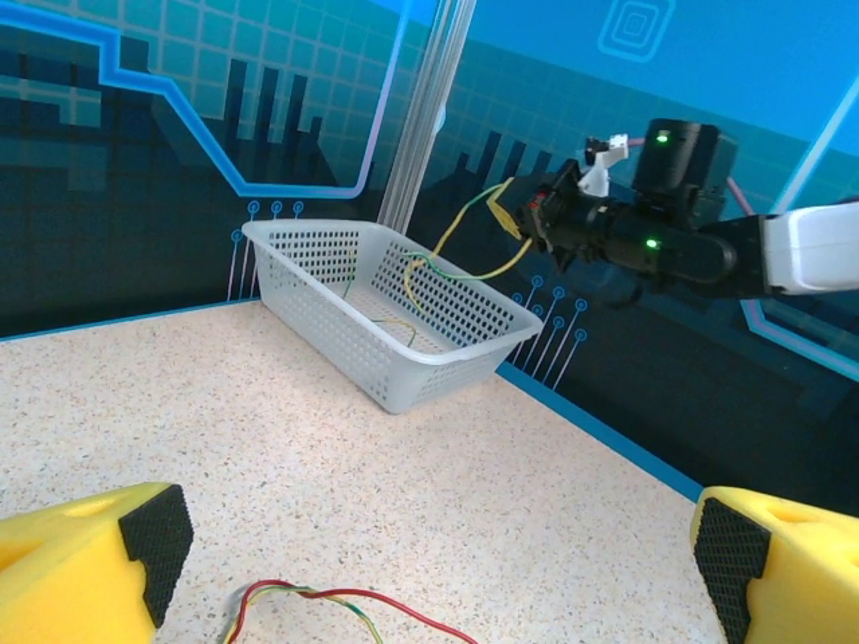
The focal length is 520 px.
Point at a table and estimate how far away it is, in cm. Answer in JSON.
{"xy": [404, 497], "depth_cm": 48.0}
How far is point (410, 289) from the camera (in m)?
0.806
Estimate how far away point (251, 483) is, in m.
0.439
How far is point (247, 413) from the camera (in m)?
0.515
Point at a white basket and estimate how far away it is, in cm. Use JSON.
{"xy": [348, 337], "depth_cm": 57.8}
